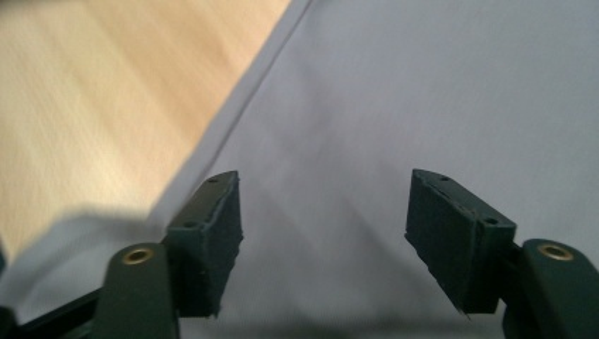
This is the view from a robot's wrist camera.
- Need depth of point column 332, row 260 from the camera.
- 5.0 in
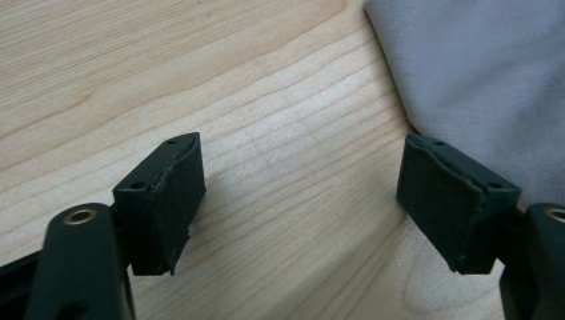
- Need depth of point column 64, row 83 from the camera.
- 4.8 in
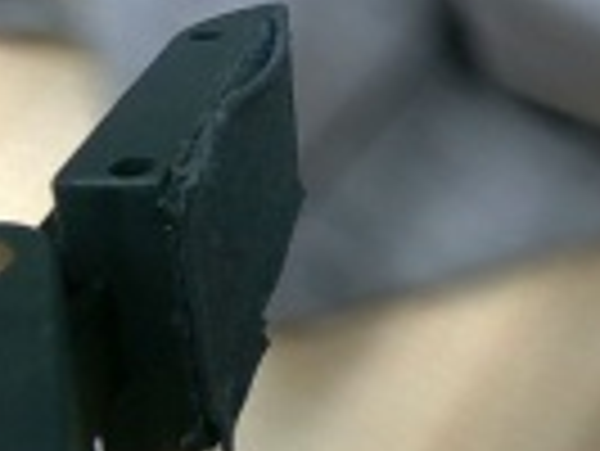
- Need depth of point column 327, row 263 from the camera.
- 7.0 in
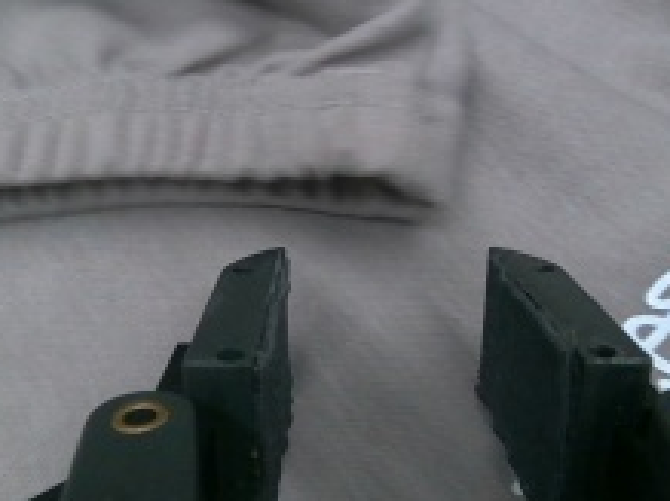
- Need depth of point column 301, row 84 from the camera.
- 4.5 in
